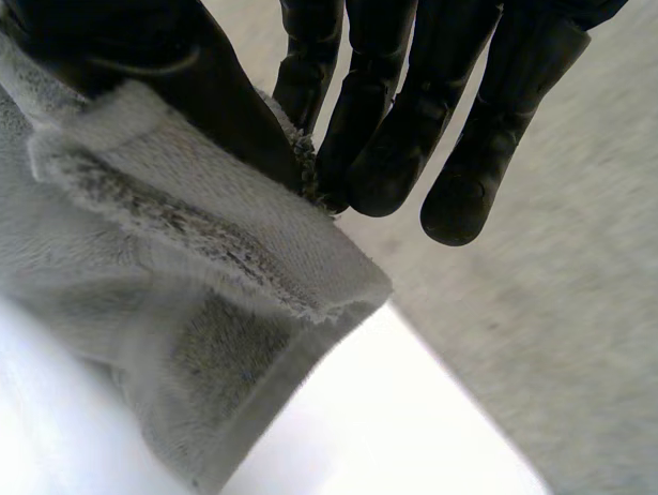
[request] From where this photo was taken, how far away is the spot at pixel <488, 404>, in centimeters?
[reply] Around 66.1 cm.
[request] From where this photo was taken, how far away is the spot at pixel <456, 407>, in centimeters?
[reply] Around 62.5 cm.
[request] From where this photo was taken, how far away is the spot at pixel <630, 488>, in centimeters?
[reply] Around 57.0 cm.
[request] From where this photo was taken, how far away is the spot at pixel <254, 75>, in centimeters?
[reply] Around 83.6 cm.
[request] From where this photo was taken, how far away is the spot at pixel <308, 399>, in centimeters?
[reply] Around 45.6 cm.
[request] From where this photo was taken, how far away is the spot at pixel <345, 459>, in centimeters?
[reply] Around 42.4 cm.
